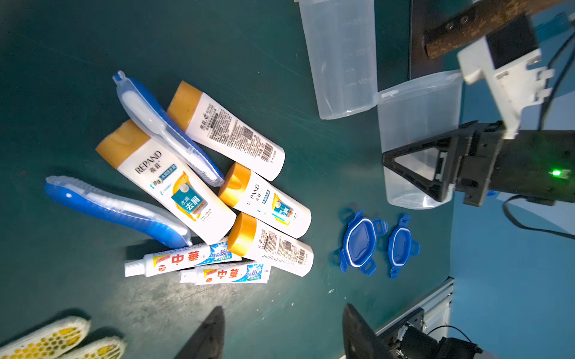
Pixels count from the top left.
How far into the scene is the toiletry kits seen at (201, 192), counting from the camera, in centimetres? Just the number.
18.6

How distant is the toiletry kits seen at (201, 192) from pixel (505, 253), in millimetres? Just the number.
739

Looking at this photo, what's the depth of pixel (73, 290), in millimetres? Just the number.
164

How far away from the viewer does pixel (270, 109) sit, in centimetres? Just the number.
24.0

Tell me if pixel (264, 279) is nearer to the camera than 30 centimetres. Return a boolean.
True

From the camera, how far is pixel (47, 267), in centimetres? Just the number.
15.5

